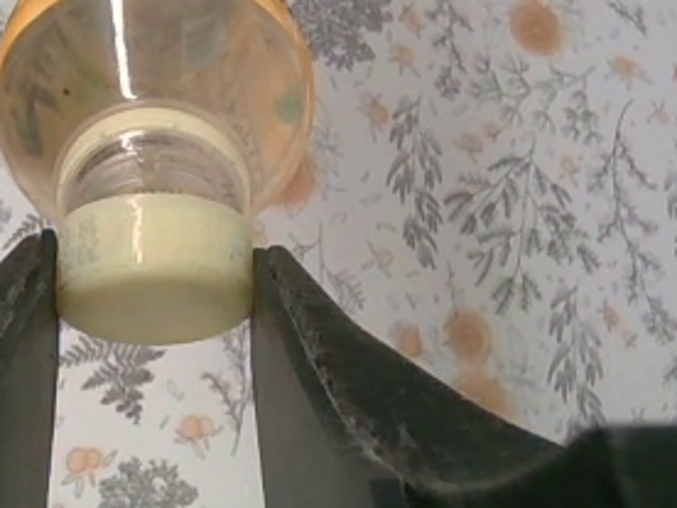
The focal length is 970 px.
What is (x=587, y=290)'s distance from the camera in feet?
2.030

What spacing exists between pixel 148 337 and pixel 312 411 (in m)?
0.062

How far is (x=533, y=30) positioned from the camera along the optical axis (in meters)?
0.661

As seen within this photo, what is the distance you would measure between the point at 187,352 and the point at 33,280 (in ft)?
1.285

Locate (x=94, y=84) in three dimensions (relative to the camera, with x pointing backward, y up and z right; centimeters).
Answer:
(-15.6, 2.8, -4.1)

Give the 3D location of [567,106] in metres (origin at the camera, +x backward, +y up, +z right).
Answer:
(-0.654, 0.097, 0.147)

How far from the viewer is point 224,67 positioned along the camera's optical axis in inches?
6.40

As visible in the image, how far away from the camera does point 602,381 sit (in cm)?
60.4

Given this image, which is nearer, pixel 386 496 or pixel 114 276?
pixel 386 496

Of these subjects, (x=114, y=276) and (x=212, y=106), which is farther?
(x=212, y=106)

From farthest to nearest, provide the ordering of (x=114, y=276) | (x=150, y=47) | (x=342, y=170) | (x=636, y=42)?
(x=636, y=42), (x=342, y=170), (x=150, y=47), (x=114, y=276)

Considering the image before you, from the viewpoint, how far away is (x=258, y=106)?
17.0 cm

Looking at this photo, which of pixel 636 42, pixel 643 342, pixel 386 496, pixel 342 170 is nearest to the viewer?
pixel 386 496

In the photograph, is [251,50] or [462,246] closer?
[251,50]

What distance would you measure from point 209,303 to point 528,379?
466 mm

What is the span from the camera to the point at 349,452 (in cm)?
7.5

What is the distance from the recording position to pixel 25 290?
0.116m

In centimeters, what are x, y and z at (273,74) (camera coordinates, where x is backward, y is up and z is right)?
(-17.1, 3.2, -1.2)

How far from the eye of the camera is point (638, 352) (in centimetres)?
62.1

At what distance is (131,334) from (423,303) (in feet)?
1.421

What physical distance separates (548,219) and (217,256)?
50.6cm

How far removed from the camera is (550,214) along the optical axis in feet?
2.048

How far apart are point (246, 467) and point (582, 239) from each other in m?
0.259
